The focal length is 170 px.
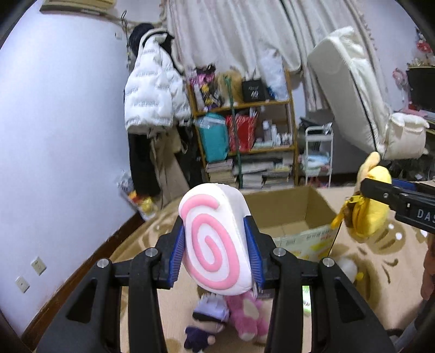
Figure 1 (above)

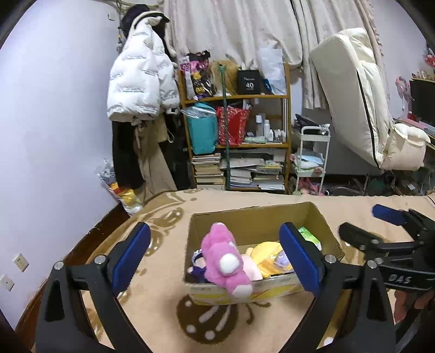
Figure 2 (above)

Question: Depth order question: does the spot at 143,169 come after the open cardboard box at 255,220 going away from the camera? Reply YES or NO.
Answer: YES

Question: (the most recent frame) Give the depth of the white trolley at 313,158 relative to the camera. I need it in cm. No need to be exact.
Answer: 94

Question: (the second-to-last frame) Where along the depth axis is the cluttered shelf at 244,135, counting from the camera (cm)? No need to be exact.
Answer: 111

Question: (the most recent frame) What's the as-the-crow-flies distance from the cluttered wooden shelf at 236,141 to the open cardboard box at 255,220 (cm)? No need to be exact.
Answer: 82

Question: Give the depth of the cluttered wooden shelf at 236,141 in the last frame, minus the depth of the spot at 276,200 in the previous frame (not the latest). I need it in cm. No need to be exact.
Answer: 71

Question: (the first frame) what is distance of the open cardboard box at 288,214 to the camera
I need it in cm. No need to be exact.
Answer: 38

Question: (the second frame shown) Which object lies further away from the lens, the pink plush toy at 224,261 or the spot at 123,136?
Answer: spot at 123,136

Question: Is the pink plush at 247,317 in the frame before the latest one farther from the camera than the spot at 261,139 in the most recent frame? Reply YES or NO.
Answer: NO

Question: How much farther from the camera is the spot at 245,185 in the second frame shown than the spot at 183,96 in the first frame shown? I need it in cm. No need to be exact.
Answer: 20

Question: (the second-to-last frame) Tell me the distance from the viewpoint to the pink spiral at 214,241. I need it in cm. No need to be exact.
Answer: 9

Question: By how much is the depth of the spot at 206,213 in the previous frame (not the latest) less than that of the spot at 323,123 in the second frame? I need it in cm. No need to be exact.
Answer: 98

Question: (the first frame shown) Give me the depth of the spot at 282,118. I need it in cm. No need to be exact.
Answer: 123

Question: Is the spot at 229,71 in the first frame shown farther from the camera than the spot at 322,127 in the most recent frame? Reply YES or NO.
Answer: YES

